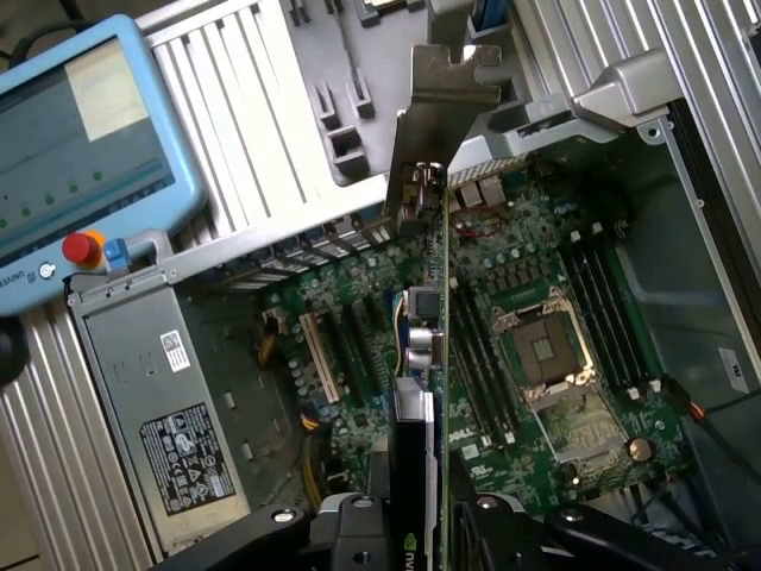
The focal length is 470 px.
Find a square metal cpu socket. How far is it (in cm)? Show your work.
Pixel: (540, 342)
Opposite edges: (534, 321), (556, 380)
Span in pixels = √((556 - 534)² + (380 - 321)²) = 63 px
True span ≈ 5.7 cm
Distance = focal length · true span / span in pixels = 470 · 5.7 / 63 = 42.5 cm
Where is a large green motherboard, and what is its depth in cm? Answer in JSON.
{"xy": [564, 419], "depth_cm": 42.4}
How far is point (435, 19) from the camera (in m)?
0.329
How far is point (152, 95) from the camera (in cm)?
44.7
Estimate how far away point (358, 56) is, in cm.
46.1
